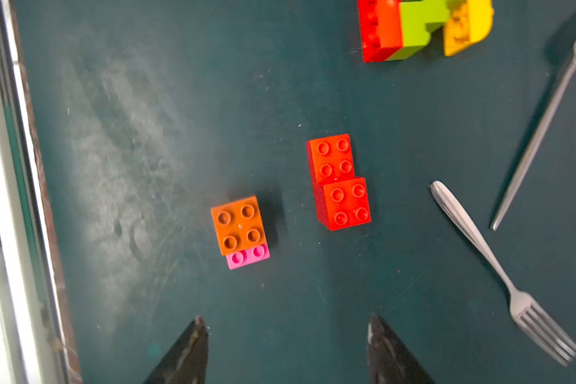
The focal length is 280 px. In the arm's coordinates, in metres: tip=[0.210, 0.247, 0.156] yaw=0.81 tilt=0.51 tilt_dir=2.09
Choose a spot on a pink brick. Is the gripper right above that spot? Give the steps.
Pink brick: at (245, 257)
Going straight down, the gripper lands at: (256, 251)
Error right in the image ≈ -0.009 m
Error up in the image ≈ -0.004 m
Image right, in the arm's axes = (cos(yaw), sin(yaw)) = (cos(0.81), sin(0.81)) = (0.689, 0.724)
Image up, in the arm's axes = (-sin(yaw), cos(yaw)) = (-0.724, 0.689)
Move = error right × image right + error up × image up = -0.009 × (0.689, 0.724) + (-0.004) × (-0.724, 0.689) = (-0.003, -0.009) m
New position = tip + move = (0.210, 0.247) + (-0.003, -0.009) = (0.207, 0.238) m
Length of the move = √((-0.003)² + (-0.009)²) = 0.009 m
Lined up (within 0.02 m)? 0.009 < 0.02, so yes
